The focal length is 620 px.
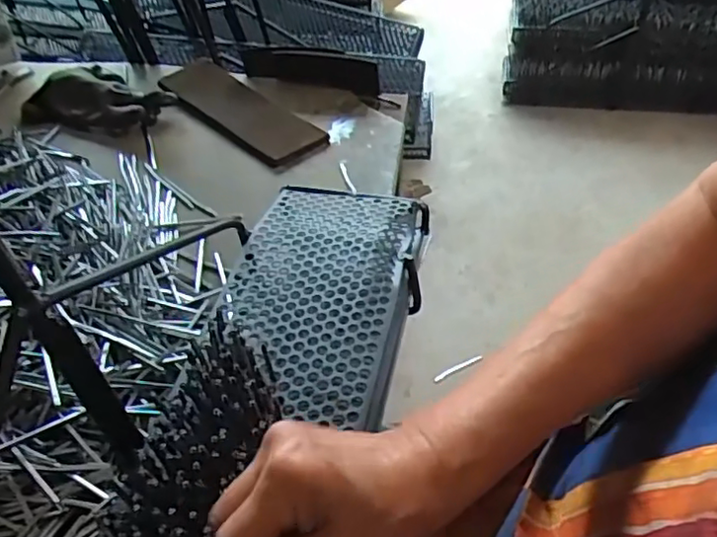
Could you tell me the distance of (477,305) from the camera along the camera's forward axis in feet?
4.097

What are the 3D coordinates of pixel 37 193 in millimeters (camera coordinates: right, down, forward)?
(-354, -82, 678)

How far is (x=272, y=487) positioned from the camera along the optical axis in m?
0.266

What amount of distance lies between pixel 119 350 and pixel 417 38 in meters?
0.867

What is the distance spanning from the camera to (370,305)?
0.482 m

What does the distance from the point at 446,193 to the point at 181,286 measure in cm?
93.2

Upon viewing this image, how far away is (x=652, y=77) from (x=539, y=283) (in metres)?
0.733

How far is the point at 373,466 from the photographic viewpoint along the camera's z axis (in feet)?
0.939

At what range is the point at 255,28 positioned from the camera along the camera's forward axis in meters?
1.069

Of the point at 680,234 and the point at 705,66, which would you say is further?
the point at 705,66

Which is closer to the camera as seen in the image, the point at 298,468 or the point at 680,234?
the point at 298,468

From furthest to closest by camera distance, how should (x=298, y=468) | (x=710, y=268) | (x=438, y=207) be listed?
(x=438, y=207)
(x=710, y=268)
(x=298, y=468)

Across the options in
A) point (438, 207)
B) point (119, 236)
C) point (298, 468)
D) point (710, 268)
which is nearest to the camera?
point (298, 468)

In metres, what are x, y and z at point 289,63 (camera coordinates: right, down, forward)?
(-0.093, -0.278, 0.838)

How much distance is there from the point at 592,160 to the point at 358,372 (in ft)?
4.176

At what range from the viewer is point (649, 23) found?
1.542 m

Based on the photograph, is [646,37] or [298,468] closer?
[298,468]

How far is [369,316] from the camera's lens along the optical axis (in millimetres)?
474

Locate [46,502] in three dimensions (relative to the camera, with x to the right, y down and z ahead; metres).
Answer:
(-0.228, 0.171, 0.451)

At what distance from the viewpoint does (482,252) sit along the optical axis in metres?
1.334

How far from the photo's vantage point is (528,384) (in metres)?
0.309

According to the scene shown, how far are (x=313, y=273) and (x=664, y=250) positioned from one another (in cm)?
27.1

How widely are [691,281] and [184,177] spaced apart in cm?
56.3
